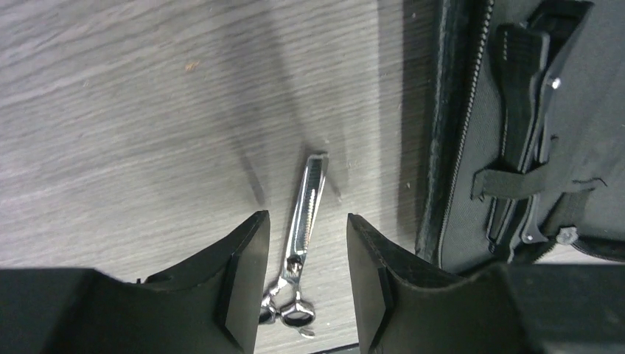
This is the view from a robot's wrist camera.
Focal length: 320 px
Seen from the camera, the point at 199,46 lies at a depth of ten centimetres.
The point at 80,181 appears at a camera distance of thirteen centimetres.
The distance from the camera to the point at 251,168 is fourteen centimetres.
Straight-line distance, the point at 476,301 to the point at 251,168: eleven centimetres.
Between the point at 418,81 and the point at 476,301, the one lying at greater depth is the point at 418,81.
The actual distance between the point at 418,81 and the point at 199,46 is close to eight centimetres.
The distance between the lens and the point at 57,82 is ten centimetres.
